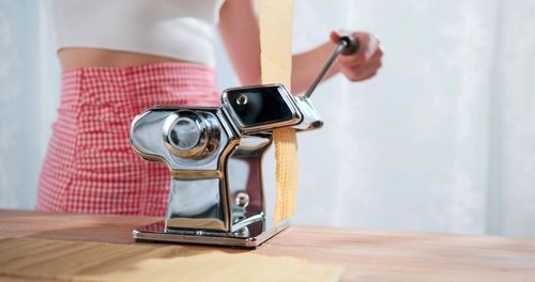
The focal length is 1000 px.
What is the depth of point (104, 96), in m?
1.463
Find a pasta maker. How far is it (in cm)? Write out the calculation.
Position in the image: (222, 160)
Endpoints: (153, 239), (344, 36)
Apparent size = √((344 - 153)² + (239 - 36)²) = 279 px
Real size ≈ 29.4 cm
Distance = focal length · real size / apparent size = 1000 · 29.4 / 279 = 105.4 cm
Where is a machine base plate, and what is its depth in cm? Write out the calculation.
Position in the image: (211, 237)
Endpoints: (132, 235), (289, 225)
Apparent size = √((289 - 132)² + (235 - 225)²) = 157 px
Real size ≈ 16.8 cm
Distance = focal length · real size / apparent size = 1000 · 16.8 / 157 = 107.0 cm
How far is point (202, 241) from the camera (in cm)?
105.3
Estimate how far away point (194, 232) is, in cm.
106.2
